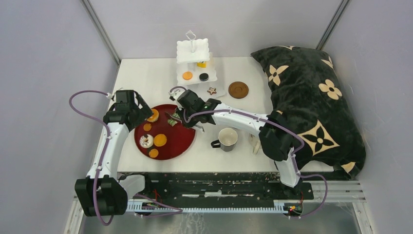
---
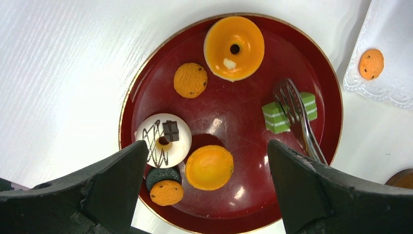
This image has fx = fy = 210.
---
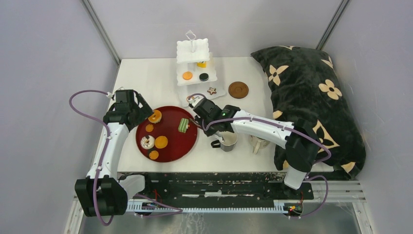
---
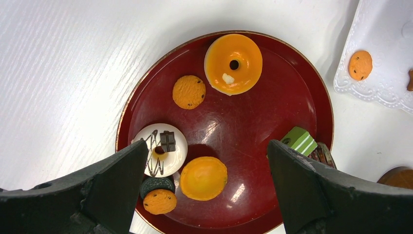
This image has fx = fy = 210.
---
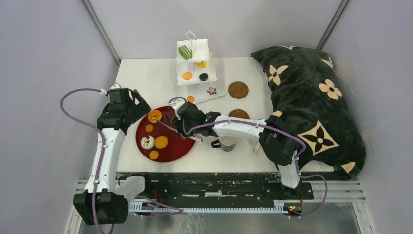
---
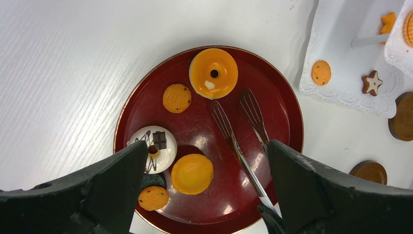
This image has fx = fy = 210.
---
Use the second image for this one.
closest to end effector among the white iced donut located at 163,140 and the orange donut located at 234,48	the white iced donut
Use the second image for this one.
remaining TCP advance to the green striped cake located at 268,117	0.097 metres
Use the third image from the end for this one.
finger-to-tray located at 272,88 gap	0.181 metres
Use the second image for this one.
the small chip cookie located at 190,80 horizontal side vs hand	left
